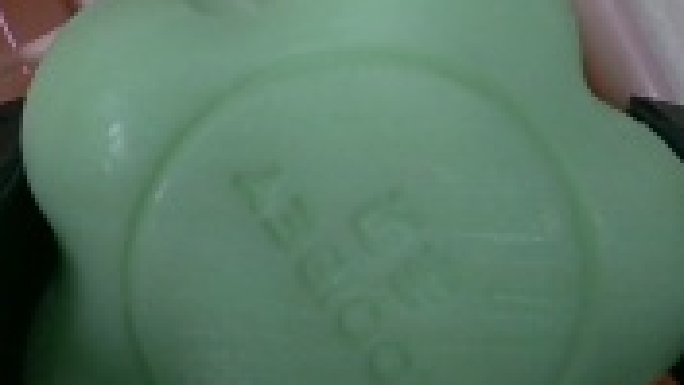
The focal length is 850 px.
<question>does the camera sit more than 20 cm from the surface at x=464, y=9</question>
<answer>No.</answer>
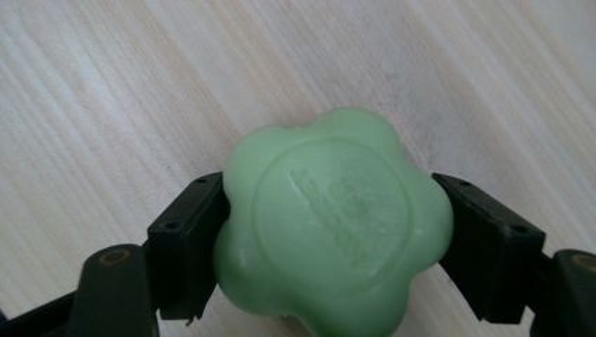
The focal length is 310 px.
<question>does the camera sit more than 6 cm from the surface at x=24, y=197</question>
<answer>Yes.</answer>
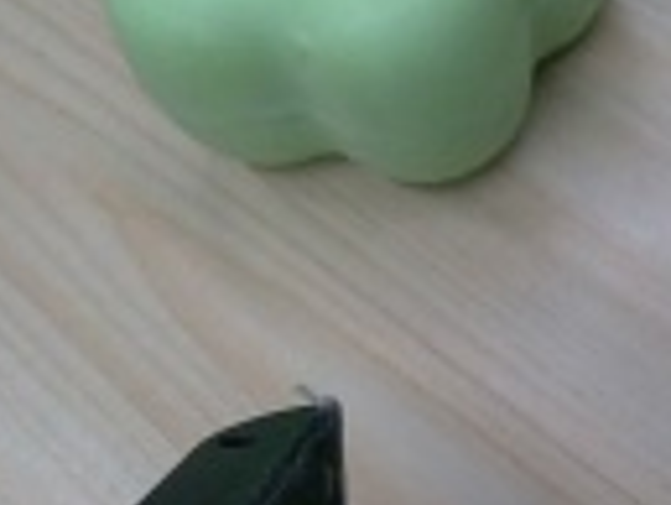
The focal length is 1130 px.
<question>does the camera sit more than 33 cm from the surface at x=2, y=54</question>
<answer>No.</answer>
